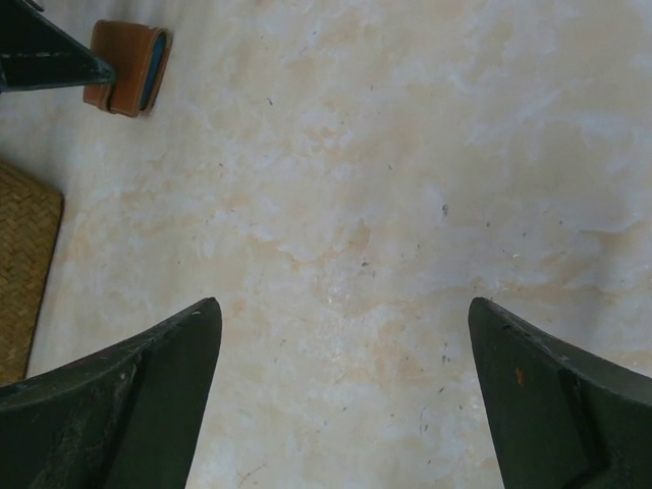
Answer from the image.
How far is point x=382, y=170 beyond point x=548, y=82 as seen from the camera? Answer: approx. 5.1 cm
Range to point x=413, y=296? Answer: approx. 25.3 cm
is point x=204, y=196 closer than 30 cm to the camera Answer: no
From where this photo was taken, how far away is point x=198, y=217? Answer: approx. 36.0 cm
